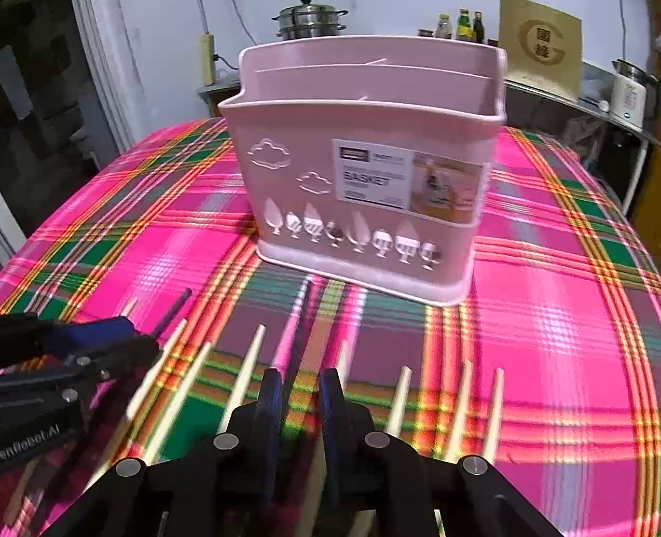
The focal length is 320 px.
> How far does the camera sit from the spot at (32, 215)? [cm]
It's about 188.3 centimeters away.
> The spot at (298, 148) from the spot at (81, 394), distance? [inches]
It comes to 5.9 inches.
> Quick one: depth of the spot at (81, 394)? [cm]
Roughly 8.9 centimeters from the viewpoint.
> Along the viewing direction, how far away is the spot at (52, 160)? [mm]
It's 1949 millimeters away.
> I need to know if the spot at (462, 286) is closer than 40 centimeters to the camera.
Yes.
